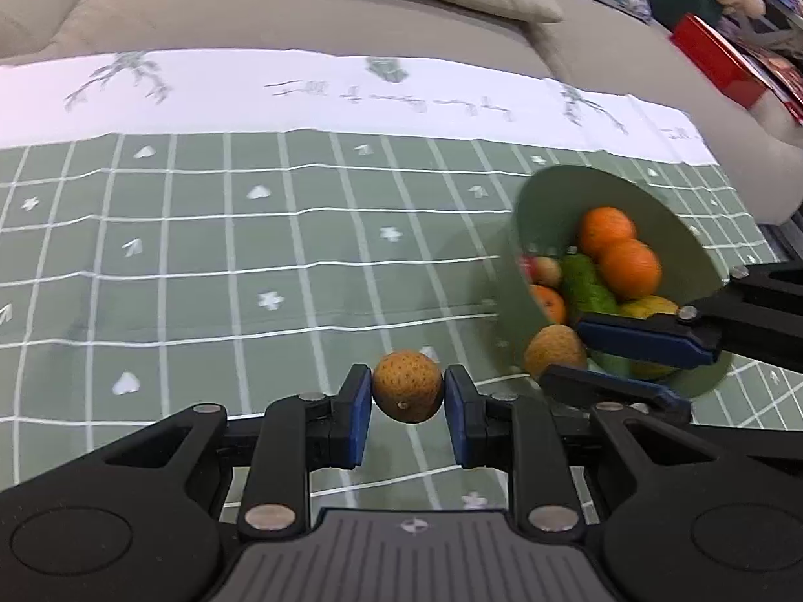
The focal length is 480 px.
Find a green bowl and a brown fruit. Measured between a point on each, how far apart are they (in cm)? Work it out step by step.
Green bowl: pixel (540, 219), depth ≈ 36.6 cm
Brown fruit: pixel (407, 386), depth ≈ 14.6 cm
Difference in the image plane ≈ 12.3 cm
Depth difference = 36.6 - 14.6 = 22.0 cm
Distance = √(difference in the image plane² + depth difference²) = √(12.3² + 22.0²) = 25.2 cm
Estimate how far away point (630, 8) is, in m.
0.962
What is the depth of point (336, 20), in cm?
55.1
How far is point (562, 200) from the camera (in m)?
0.364
